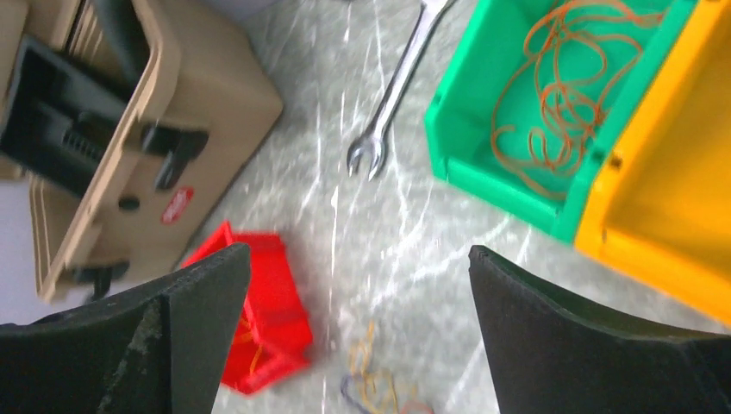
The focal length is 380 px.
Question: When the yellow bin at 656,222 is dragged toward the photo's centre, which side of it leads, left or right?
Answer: left

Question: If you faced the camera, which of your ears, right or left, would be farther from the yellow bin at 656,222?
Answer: right

